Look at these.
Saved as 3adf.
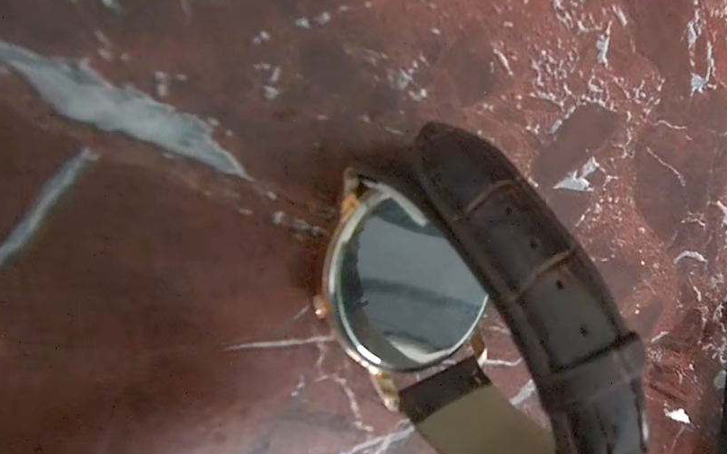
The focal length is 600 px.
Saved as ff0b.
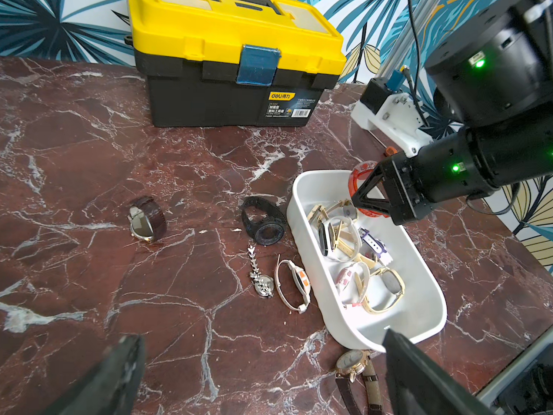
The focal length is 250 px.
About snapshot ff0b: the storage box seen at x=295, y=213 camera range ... 0.371 metres
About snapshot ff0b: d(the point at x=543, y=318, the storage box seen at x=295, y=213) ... 0.504 metres
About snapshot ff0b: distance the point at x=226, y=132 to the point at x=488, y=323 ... 0.551 metres
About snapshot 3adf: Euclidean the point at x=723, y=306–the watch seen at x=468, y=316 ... 0.121 metres
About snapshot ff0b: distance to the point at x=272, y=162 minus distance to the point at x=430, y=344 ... 0.107 metres
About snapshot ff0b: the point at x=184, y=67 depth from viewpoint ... 0.360 metres
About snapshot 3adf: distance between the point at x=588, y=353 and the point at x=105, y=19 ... 0.091 metres
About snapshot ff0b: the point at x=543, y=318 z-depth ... 0.480 metres
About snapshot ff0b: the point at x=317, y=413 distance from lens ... 0.278 metres
